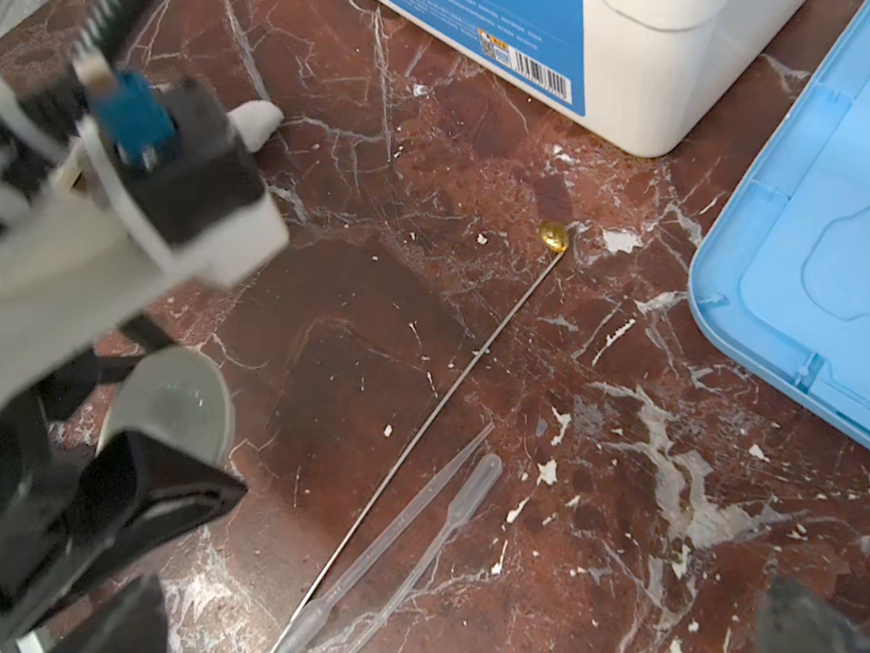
Input: How far in front of the end effector tip, along its axis, is the thin rod at pixel (437, 408) in centimetres? A rough figure will do.
Output: About 18 cm, forward only.
